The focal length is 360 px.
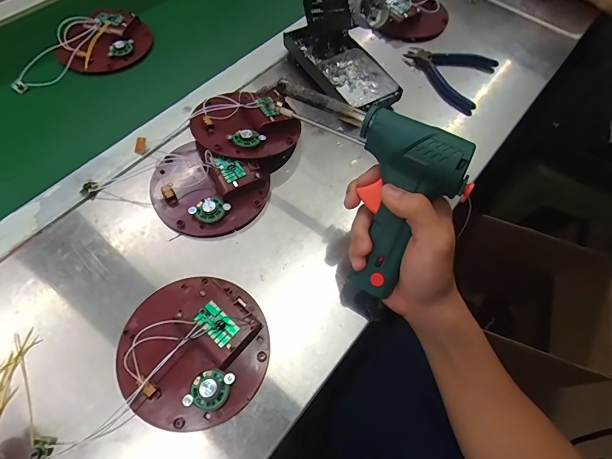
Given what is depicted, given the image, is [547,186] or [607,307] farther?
[607,307]

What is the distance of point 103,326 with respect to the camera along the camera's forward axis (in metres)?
0.316

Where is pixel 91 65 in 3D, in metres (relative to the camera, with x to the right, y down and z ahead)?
(-0.278, -0.212, 0.470)

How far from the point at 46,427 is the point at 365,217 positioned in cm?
29.8

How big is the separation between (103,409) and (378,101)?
0.418 metres

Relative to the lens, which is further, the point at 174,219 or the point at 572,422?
the point at 572,422

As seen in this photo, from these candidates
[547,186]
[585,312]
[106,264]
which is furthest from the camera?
[585,312]

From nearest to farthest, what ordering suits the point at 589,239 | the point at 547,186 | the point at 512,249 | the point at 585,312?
1. the point at 547,186
2. the point at 589,239
3. the point at 512,249
4. the point at 585,312

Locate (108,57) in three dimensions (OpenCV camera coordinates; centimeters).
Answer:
(-26.0, -22.6, 47.7)

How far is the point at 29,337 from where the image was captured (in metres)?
0.308

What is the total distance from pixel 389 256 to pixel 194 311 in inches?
6.60

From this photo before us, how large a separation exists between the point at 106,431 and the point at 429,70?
0.552 metres

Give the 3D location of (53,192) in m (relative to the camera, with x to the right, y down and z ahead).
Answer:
(-0.263, -0.039, 0.378)

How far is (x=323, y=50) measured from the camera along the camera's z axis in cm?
48.0

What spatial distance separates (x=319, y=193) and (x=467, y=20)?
518 mm

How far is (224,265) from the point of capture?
349mm

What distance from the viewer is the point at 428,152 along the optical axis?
26.7 centimetres

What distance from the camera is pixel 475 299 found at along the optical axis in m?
1.141

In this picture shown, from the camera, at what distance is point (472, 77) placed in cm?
51.5

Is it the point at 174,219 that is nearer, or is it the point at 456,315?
the point at 456,315

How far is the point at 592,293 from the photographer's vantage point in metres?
1.130

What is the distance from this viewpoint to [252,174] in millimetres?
374

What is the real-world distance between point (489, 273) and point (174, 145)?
1.052 metres
